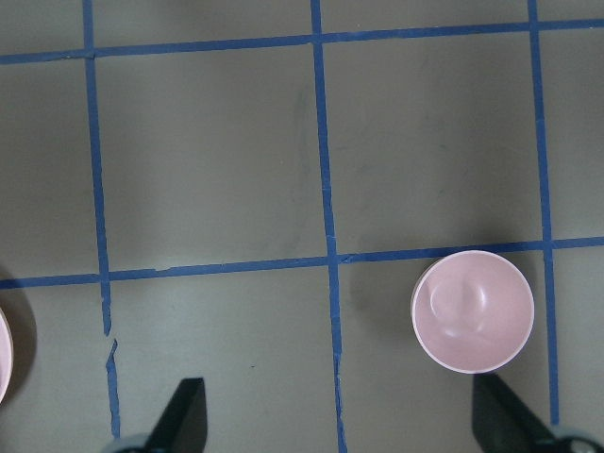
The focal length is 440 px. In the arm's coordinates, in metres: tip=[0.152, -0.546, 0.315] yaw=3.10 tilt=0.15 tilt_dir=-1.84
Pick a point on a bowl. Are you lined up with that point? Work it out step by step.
Bowl: pixel (473, 307)
Going straight down, the gripper lands at: (309, 293)
Gap right in the picture ≈ 0.175 m
Gap up in the picture ≈ -0.020 m
Picture right, in the arm's axes = (cos(yaw), sin(yaw)) = (cos(3.10), sin(3.10)) = (-0.999, 0.042)
Picture up, in the arm's axes = (-sin(yaw), cos(yaw)) = (-0.042, -0.999)
Move = gap right × picture right + gap up × picture up = 0.175 × (-0.999, 0.042) + (-0.020) × (-0.042, -0.999) = (-0.174, 0.027) m
Goal = tip + move = (0.152, -0.546) + (-0.174, 0.027) = (-0.022, -0.519) m
Length of the move = √((-0.174)² + 0.027²) = 0.176 m
Lined up (within 0.02 m)? 0.176 ≥ 0.02, so no
